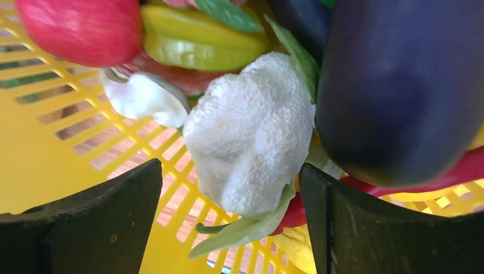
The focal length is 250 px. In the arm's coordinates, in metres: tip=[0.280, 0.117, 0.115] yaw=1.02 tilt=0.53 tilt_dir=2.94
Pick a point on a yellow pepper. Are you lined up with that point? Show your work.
Yellow pepper: pixel (190, 42)
Spot straight below the gripper: (229, 165)
Error right in the picture ≈ -0.036 m
Error up in the picture ≈ 0.070 m
Picture right, in the arm's axes = (cos(yaw), sin(yaw)) = (cos(1.02), sin(1.02)) = (0.523, 0.852)
Picture up, in the arm's axes = (-sin(yaw), cos(yaw)) = (-0.852, 0.523)
Move = error right * picture right + error up * picture up = -0.036 * (0.523, 0.852) + 0.070 * (-0.852, 0.523) = (-0.078, 0.006) m
Target = tip + move = (0.280, 0.117) + (-0.078, 0.006) = (0.202, 0.123) m
Distance to move = sqrt((-0.078)^2 + 0.006^2) = 0.078 m
Lined up (within 0.02 m)? 0.078 >= 0.02, so no
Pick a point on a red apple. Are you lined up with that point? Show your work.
Red apple: pixel (88, 31)
Spot straight below the gripper: (229, 165)
Error right in the picture ≈ -0.088 m
Error up in the picture ≈ 0.078 m
Picture right, in the arm's axes = (cos(yaw), sin(yaw)) = (cos(1.02), sin(1.02)) = (0.523, 0.852)
Picture up, in the arm's axes = (-sin(yaw), cos(yaw)) = (-0.852, 0.523)
Move = error right * picture right + error up * picture up = -0.088 * (0.523, 0.852) + 0.078 * (-0.852, 0.523) = (-0.112, -0.034) m
Target = tip + move = (0.280, 0.117) + (-0.112, -0.034) = (0.168, 0.083) m
Distance to move = sqrt((-0.112)^2 + (-0.034)^2) = 0.117 m
Lined up (within 0.02 m)? 0.117 >= 0.02, so no
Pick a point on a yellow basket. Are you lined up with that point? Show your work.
Yellow basket: pixel (71, 142)
Spot straight below the gripper: (229, 165)
Error right in the picture ≈ -0.111 m
Error up in the picture ≈ 0.007 m
Picture right, in the arm's axes = (cos(yaw), sin(yaw)) = (cos(1.02), sin(1.02)) = (0.523, 0.852)
Picture up, in the arm's axes = (-sin(yaw), cos(yaw)) = (-0.852, 0.523)
Move = error right * picture right + error up * picture up = -0.111 * (0.523, 0.852) + 0.007 * (-0.852, 0.523) = (-0.064, -0.091) m
Target = tip + move = (0.280, 0.117) + (-0.064, -0.091) = (0.216, 0.026) m
Distance to move = sqrt((-0.064)^2 + (-0.091)^2) = 0.111 m
Lined up (within 0.02 m)? 0.111 >= 0.02, so no
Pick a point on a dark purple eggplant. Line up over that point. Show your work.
Dark purple eggplant: pixel (400, 102)
Spot straight below the gripper: (229, 165)
Error right in the picture ≈ 0.077 m
Error up in the picture ≈ 0.048 m
Picture right, in the arm's axes = (cos(yaw), sin(yaw)) = (cos(1.02), sin(1.02)) = (0.523, 0.852)
Picture up, in the arm's axes = (-sin(yaw), cos(yaw)) = (-0.852, 0.523)
Move = error right * picture right + error up * picture up = 0.077 * (0.523, 0.852) + 0.048 * (-0.852, 0.523) = (-0.001, 0.091) m
Target = tip + move = (0.280, 0.117) + (-0.001, 0.091) = (0.279, 0.208) m
Distance to move = sqrt((-0.001)^2 + 0.091^2) = 0.091 m
Already lined up (within 0.02 m)? 0.091 >= 0.02, so no
